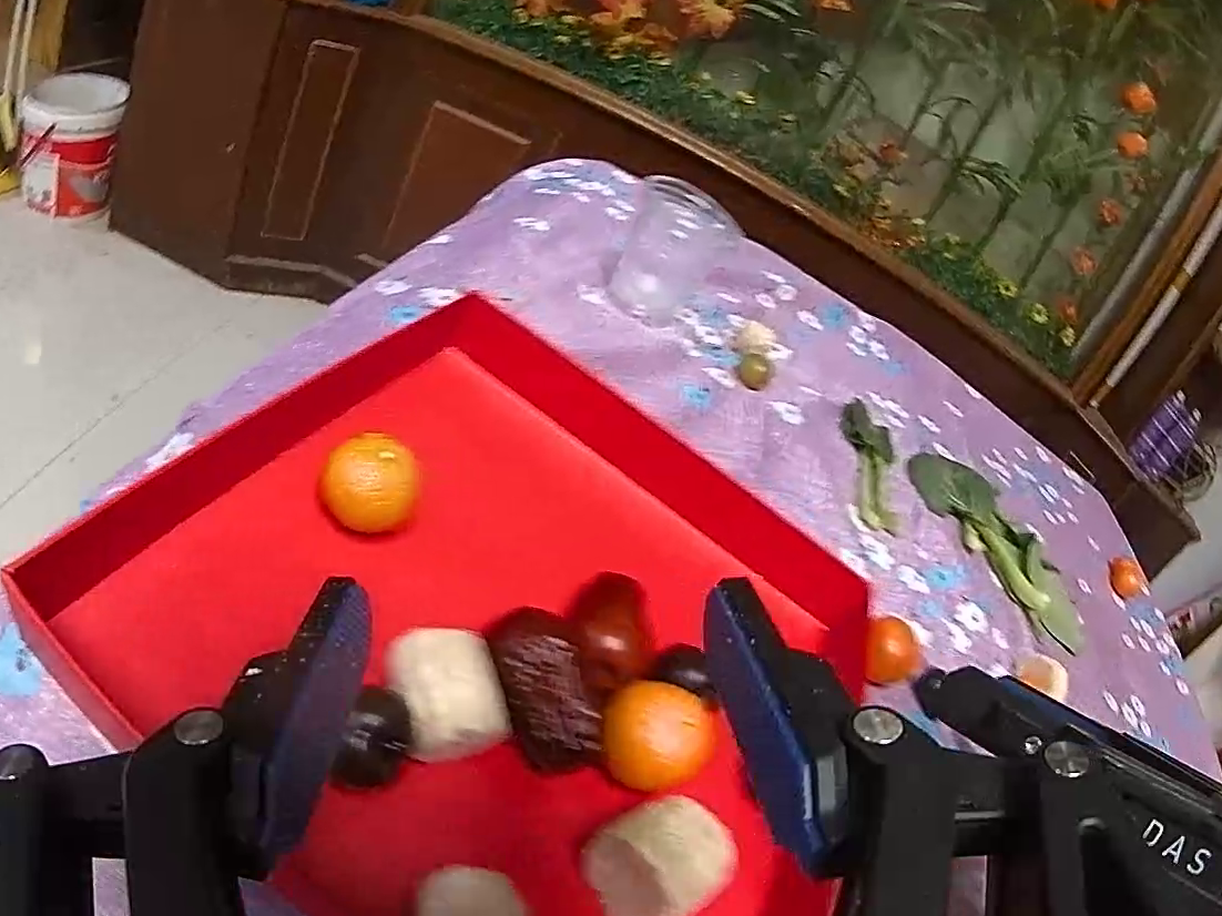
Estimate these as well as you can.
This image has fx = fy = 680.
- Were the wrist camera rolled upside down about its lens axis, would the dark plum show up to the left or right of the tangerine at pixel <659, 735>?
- Right
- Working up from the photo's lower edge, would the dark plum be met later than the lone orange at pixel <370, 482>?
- No
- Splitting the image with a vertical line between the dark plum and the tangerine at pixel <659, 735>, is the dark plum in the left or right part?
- Left
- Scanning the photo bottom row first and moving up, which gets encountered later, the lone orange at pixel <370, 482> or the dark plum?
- The lone orange
